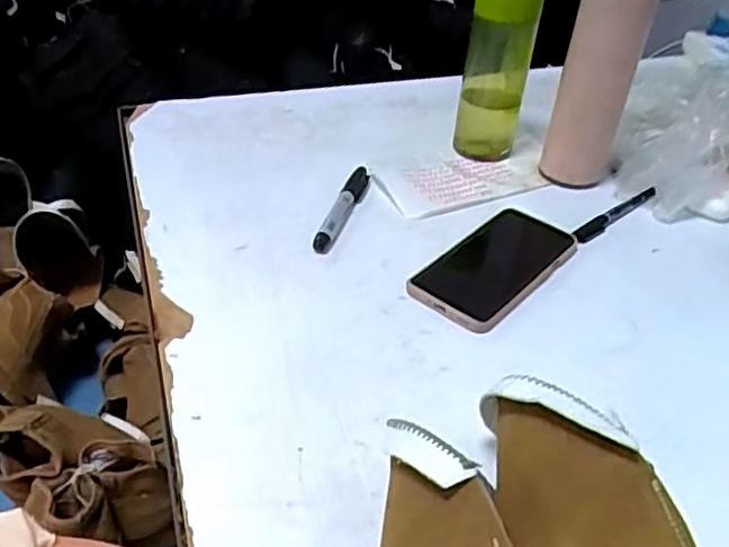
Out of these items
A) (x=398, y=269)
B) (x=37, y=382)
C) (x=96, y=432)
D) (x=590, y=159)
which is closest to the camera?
(x=398, y=269)

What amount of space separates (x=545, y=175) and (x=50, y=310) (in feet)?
3.275

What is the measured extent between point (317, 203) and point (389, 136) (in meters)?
0.189

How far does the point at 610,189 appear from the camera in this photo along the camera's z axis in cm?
75.4

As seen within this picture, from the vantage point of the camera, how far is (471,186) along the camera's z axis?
29.29 inches

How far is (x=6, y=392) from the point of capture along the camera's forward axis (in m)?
1.243

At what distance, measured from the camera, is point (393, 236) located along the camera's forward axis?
65.1cm

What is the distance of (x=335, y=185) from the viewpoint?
684mm

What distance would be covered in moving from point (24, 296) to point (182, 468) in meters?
1.006

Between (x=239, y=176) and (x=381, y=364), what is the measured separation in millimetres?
294

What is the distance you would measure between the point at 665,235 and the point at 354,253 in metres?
0.312

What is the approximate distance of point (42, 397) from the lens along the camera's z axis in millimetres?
1274

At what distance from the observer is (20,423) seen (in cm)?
109.6

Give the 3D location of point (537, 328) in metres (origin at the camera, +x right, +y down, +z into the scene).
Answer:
(0.137, 0.043, 0.568)

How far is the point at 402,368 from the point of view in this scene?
1.700 ft

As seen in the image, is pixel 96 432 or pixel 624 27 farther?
pixel 96 432

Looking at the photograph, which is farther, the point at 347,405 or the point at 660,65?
the point at 660,65

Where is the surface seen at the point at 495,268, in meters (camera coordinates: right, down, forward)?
(0.140, -0.005, 0.765)

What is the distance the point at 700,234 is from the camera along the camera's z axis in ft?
2.348

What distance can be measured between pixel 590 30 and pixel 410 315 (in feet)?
1.081

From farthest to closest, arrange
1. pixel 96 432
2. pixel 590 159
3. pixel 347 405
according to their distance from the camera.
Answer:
pixel 96 432, pixel 590 159, pixel 347 405

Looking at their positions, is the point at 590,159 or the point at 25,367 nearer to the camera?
the point at 590,159

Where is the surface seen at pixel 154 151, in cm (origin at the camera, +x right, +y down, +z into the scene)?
(-23.5, -13.7, 77.4)
